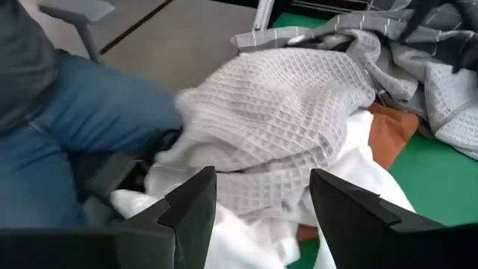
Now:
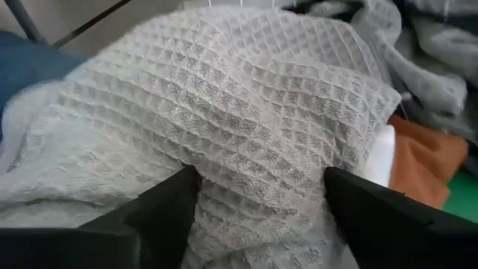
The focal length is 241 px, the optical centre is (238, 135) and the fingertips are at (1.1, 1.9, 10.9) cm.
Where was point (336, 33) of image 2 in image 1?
[339, 59]
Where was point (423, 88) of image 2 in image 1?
[390, 87]
